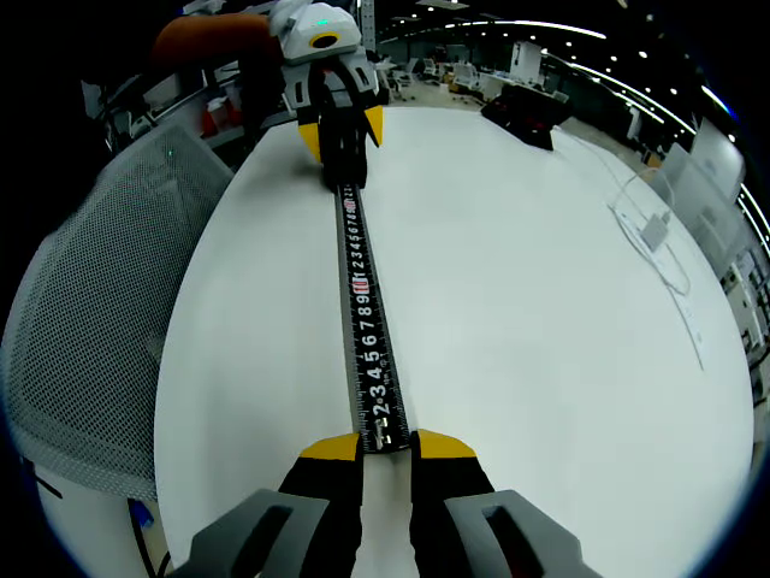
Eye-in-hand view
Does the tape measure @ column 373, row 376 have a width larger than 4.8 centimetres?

No.

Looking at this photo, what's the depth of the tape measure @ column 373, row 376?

Estimated at 13.2 centimetres.

